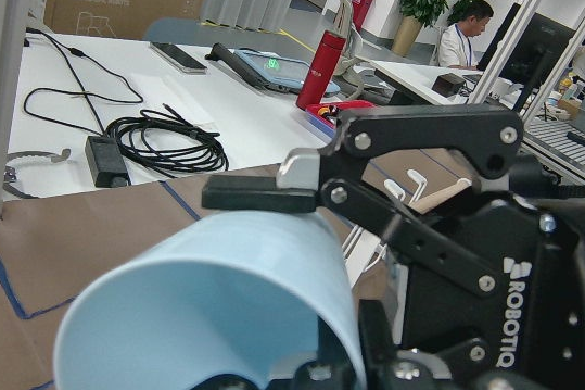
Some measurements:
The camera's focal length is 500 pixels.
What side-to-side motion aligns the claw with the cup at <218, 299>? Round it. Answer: left 5 cm
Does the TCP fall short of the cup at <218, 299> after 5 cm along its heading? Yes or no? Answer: no
